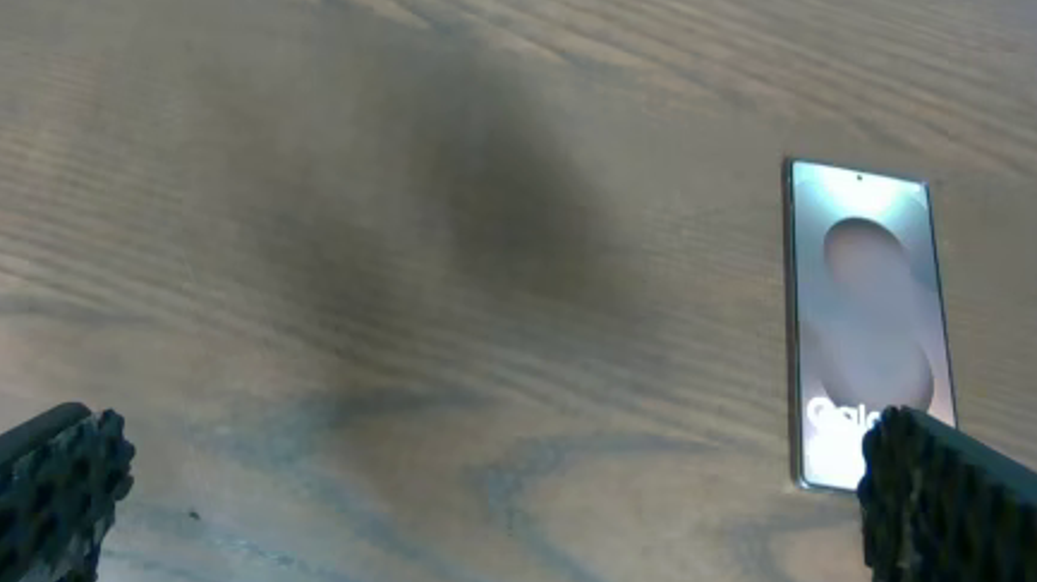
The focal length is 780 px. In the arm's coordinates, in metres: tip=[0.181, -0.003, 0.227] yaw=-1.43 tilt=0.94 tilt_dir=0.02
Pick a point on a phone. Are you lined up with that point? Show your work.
Phone: pixel (863, 274)
Spot straight below the gripper: (390, 535)
Gap right in the image ~ 0.227 m
Gap up in the image ~ 0.121 m
Image right, in the arm's axes = (cos(yaw), sin(yaw)) = (cos(-1.43), sin(-1.43)) = (0.140, -0.990)
Image up, in the arm's axes = (-sin(yaw), cos(yaw)) = (0.990, 0.140)
Move = gap right * image right + gap up * image up = 0.227 * (0.140, -0.990) + 0.121 * (0.990, 0.140) = (0.152, -0.208) m
New position = tip + move = (0.181, -0.003) + (0.152, -0.208) = (0.333, -0.211) m
Length of the move = sqrt(0.152**2 + (-0.208)**2) = 0.258 m
Lined up (within 0.02 m)? 0.258 >= 0.02, so no
